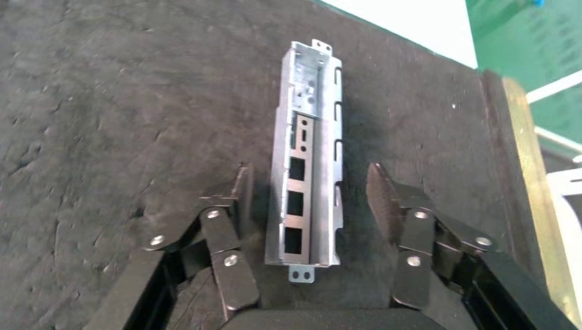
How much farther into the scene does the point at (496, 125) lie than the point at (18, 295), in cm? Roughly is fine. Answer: 18
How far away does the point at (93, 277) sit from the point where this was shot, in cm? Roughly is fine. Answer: 14
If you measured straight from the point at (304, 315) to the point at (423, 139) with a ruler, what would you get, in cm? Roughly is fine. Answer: 22
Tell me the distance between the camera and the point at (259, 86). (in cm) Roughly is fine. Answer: 20
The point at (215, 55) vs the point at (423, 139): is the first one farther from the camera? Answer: no
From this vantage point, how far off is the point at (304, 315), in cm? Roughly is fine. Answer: 7
